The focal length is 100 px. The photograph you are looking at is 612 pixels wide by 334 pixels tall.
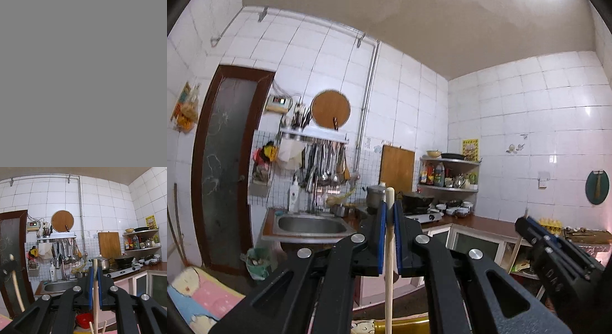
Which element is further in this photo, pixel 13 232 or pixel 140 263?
pixel 140 263

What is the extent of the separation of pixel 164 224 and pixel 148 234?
41.3cm

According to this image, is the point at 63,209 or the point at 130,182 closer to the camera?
the point at 63,209

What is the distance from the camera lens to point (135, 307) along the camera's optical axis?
0.185ft

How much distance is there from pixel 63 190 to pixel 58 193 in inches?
4.33

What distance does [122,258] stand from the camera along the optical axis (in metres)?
1.364

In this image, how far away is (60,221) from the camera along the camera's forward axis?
1.526m

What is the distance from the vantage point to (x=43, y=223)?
4.738 feet

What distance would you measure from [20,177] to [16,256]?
154.4 cm

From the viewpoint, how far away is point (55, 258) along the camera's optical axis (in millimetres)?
1458

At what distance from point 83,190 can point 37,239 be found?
1233mm

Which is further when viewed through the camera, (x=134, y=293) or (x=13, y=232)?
(x=13, y=232)

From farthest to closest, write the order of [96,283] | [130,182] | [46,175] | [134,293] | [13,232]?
[130,182] > [46,175] > [13,232] > [134,293] > [96,283]

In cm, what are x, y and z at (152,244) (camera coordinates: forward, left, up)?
(151.7, -124.0, 9.6)

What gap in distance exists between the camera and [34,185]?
1421mm

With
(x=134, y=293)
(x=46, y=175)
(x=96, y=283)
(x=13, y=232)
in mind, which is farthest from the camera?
(x=46, y=175)

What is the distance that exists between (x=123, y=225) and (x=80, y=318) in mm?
1854

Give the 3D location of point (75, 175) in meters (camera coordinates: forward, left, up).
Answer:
(1.644, 0.207, 1.515)

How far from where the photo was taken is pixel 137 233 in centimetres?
167.3

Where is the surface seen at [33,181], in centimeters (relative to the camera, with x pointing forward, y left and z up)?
(141.1, 101.3, 127.0)

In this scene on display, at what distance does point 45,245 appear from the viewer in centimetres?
131.9

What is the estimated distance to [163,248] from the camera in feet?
4.768

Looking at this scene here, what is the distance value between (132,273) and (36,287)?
4.769ft
